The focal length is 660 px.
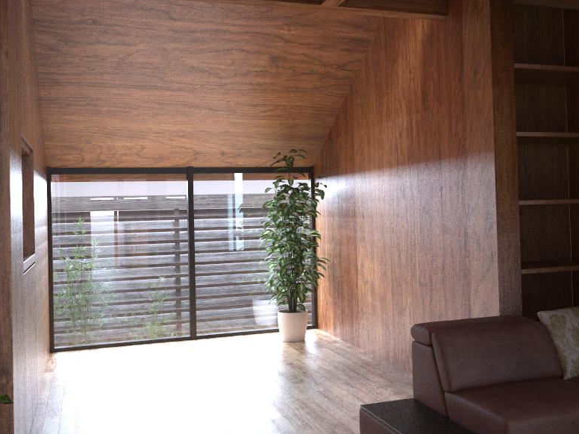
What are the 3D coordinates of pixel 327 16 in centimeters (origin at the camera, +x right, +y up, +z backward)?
(28, 145, -471)

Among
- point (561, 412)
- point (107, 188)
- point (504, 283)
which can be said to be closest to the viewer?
point (561, 412)

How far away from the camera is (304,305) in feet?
20.9

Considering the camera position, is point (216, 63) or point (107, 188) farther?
point (107, 188)

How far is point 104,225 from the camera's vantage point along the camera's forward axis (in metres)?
5.84

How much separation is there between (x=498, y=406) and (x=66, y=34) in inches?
140

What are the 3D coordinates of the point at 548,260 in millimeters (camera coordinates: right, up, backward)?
(1619, -274, -4077)

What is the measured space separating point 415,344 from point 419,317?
3.81ft

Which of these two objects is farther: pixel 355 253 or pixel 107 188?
pixel 107 188

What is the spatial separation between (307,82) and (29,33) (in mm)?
2129

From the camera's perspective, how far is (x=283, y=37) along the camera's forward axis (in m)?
4.82

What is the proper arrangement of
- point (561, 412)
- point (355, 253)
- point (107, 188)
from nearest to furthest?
1. point (561, 412)
2. point (355, 253)
3. point (107, 188)

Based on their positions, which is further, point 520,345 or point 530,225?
point 530,225

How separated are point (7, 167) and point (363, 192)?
2991 millimetres

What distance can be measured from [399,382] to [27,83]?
9.56 feet

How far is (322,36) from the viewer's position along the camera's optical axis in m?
4.88

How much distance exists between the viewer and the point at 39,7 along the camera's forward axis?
4242 millimetres

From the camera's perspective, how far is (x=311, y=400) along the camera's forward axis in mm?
3983

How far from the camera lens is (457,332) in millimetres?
3092

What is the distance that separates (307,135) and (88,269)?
2.23 metres

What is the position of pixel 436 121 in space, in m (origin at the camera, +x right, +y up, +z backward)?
(0.93, 0.60, -4.10)

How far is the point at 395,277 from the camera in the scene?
4.74 m

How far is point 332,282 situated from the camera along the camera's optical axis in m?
5.97
